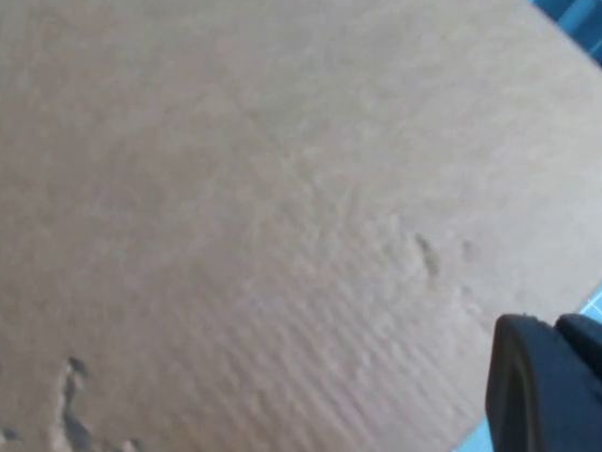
Could you figure out which of point (73, 198) and point (448, 91) is farther away? Answer: The farther one is point (448, 91).
What's the camera depth reading for point (466, 118)? Roughly is fine. Answer: 20 cm.
Of point (93, 367) and point (475, 279), which has the smaller depth? Answer: It's point (93, 367).
Kindly provide the distance between point (93, 367) and point (73, 198). Roughly is fine. Answer: Roughly 4 cm.
Find the real distance, not the image one, between point (466, 118) and point (448, 91). Roughly is fine. Answer: Approximately 1 cm.
What depth would a depth sensor at the camera report for point (456, 205)? Roughly is fine. Answer: The camera is 18 cm from point (456, 205).
Check whether the distance from the camera to point (92, 304) is below 30 cm. Answer: yes
Find the distance between point (92, 304) and point (475, 279). Roughly is fine. Answer: That's roughly 9 cm.
